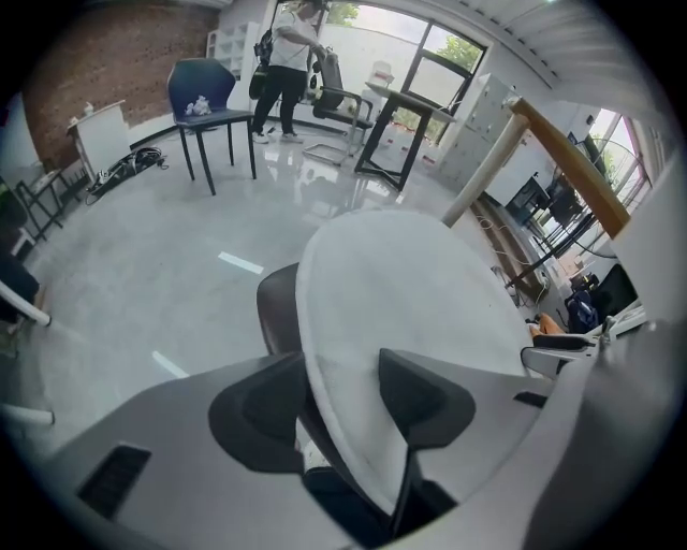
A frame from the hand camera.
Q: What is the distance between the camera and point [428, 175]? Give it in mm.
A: 2758 millimetres
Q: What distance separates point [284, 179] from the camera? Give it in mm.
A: 1261 millimetres
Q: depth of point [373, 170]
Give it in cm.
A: 175.6 centimetres
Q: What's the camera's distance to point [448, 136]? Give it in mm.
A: 2376 millimetres
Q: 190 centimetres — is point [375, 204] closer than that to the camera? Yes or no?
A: yes
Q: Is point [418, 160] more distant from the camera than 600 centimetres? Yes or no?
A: no
